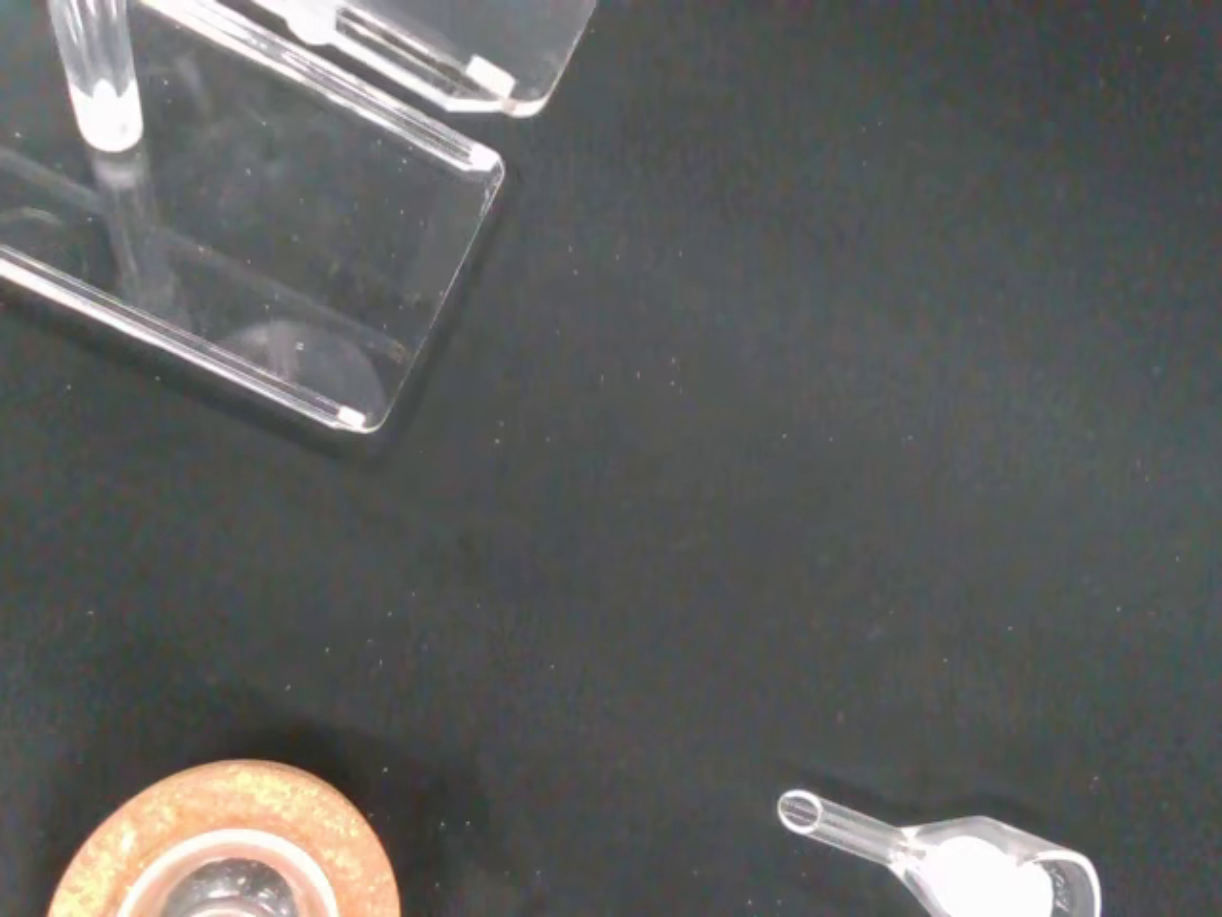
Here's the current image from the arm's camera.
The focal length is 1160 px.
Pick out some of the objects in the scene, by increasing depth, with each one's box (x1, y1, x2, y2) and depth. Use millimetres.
- clear plastic tube: [50, 0, 143, 153], 279 mm
- clear plastic box: [0, 0, 504, 432], 330 mm
- clear glass funnel: [777, 789, 1102, 917], 343 mm

